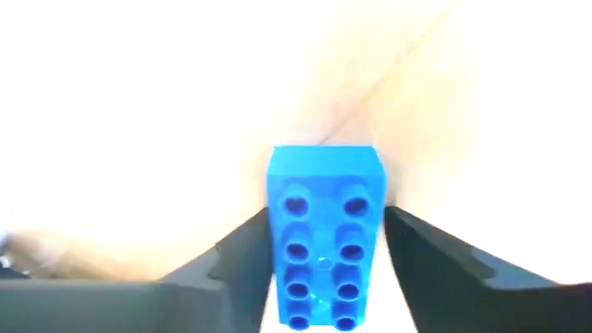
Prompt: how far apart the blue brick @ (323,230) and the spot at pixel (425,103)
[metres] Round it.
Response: 0.05 m

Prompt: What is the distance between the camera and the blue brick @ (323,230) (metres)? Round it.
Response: 0.08 m

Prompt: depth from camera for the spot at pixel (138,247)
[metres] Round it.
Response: 0.11 m

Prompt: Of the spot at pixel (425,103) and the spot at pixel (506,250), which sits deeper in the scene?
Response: The spot at pixel (506,250)

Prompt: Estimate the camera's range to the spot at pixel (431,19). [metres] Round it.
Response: 0.08 m

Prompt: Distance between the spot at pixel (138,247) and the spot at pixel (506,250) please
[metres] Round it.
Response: 0.14 m

